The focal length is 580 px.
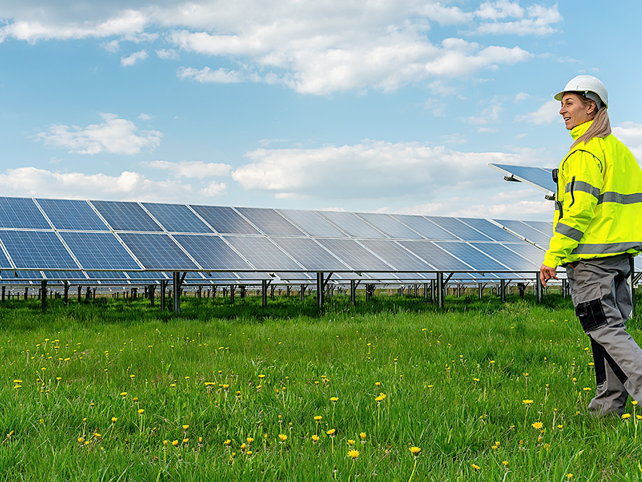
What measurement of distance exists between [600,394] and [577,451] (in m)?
1.01

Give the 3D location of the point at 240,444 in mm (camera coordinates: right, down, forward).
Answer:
(-450, 1142, 3304)

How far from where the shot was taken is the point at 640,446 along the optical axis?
2988 mm

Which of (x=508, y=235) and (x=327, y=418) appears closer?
(x=327, y=418)

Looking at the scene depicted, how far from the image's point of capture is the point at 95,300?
23.8 metres

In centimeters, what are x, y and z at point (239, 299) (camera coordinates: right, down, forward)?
(-351, 254, 2536)

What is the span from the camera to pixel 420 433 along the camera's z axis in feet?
10.6

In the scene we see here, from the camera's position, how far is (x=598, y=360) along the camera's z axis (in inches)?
150

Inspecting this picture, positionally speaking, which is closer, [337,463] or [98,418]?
[337,463]

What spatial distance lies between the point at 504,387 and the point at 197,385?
7.82 ft

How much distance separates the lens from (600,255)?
355 centimetres

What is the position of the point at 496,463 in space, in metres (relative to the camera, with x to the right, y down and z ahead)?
(0.82, 1.04, 2.69)

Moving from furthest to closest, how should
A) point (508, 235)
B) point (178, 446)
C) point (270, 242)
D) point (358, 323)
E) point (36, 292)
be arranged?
point (36, 292) → point (508, 235) → point (270, 242) → point (358, 323) → point (178, 446)

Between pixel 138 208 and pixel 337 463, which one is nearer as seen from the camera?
pixel 337 463

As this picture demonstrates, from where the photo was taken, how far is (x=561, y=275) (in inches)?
993

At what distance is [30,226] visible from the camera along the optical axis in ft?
43.4

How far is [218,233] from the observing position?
48.0 feet

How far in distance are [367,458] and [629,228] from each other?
7.31ft

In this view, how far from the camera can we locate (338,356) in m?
6.05

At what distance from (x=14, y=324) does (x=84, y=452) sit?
7617 mm

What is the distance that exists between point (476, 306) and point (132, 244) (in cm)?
776

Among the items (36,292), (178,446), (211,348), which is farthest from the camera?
(36,292)

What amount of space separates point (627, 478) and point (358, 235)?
13632 mm
